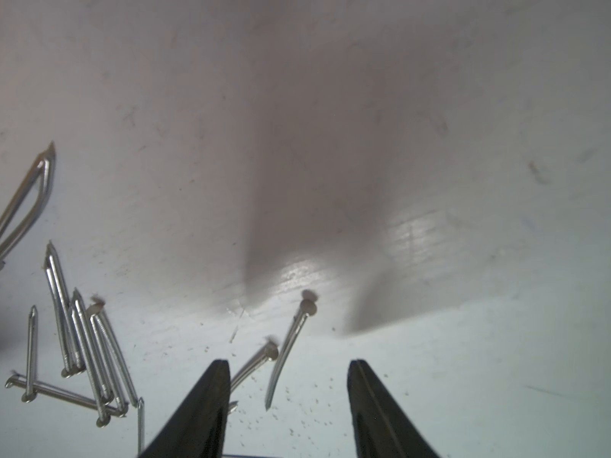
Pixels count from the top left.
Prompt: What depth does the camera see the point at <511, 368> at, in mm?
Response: 109 millimeters

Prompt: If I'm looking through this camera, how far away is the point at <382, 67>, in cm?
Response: 6.9 centimeters

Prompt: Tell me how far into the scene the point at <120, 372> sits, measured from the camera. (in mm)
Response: 135 millimeters

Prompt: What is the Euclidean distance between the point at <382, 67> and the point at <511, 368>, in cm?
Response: 11.7 centimeters

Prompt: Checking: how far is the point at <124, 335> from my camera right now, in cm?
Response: 12.3 centimeters

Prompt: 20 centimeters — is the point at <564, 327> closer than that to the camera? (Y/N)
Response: Y

